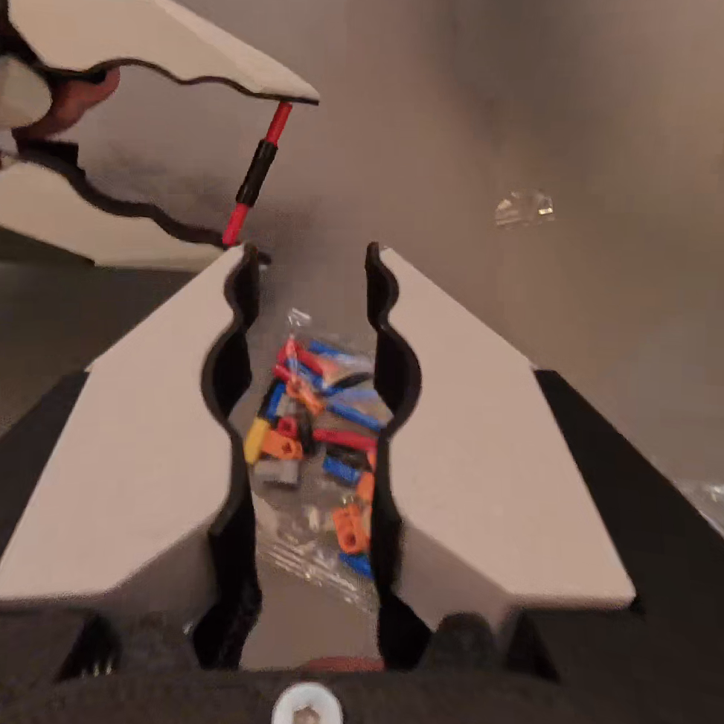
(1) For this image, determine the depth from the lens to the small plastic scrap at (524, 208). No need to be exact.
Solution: 9 inches
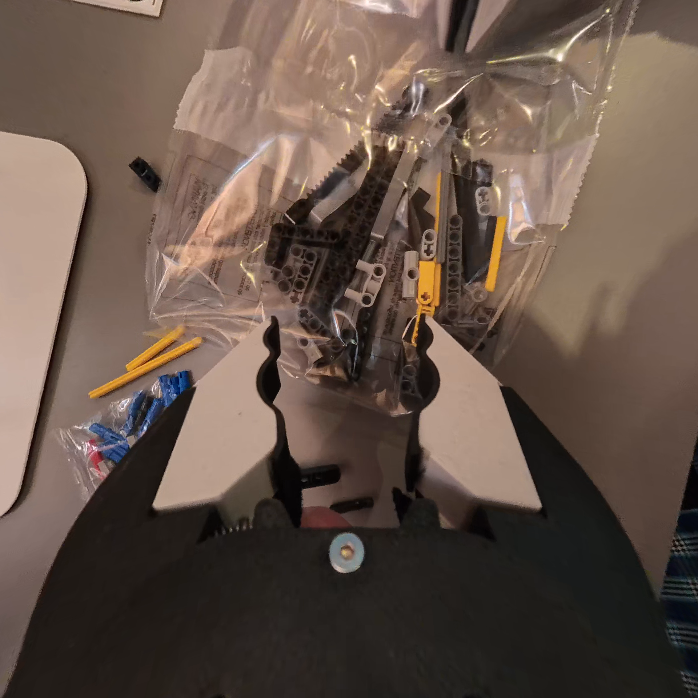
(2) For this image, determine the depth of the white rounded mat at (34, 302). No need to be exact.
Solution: 7 inches
